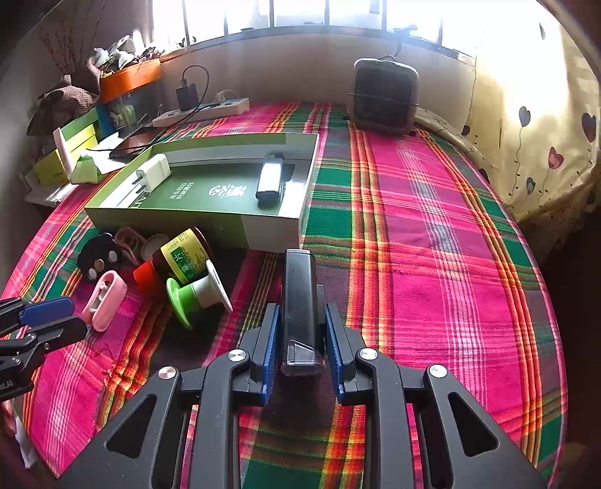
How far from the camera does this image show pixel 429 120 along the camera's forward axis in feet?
1.264

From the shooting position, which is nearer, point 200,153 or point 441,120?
point 200,153

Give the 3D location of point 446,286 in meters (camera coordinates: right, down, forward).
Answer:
(0.109, 0.025, 0.145)

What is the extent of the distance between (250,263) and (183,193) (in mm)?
132

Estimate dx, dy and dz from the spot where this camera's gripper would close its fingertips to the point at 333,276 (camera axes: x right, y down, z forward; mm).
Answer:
(22, -20, 26)

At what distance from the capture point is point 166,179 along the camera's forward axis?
249 mm

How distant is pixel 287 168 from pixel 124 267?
196 mm

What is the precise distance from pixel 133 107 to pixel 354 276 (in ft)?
2.489

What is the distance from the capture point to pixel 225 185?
0.229 m

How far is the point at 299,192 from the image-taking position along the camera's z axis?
0.216m

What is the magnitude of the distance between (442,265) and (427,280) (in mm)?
24

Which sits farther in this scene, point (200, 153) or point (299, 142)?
point (200, 153)

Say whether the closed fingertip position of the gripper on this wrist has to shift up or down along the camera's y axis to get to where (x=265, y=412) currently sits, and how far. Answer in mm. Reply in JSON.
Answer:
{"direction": "down", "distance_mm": 46}

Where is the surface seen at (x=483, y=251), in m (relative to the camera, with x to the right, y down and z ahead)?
(0.172, -0.001, 0.165)

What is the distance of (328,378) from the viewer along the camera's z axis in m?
0.111

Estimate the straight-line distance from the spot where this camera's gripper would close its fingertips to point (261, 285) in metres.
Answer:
0.037

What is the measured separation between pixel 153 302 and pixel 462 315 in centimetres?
22.1

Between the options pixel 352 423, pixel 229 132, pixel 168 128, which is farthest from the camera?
pixel 168 128

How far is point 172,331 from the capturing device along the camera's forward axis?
128 mm

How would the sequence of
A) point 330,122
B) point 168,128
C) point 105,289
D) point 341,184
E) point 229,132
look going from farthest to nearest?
point 168,128
point 330,122
point 229,132
point 341,184
point 105,289

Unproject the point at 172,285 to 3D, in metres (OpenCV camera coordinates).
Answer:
(-0.072, 0.019, 0.118)

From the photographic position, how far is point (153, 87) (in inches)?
19.00

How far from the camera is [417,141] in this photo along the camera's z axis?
33.2 cm

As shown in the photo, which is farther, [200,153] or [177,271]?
[200,153]

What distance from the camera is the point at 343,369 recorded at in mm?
73

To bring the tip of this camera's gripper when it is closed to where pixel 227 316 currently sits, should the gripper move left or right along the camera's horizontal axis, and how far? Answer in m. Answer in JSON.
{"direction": "left", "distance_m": 0.046}
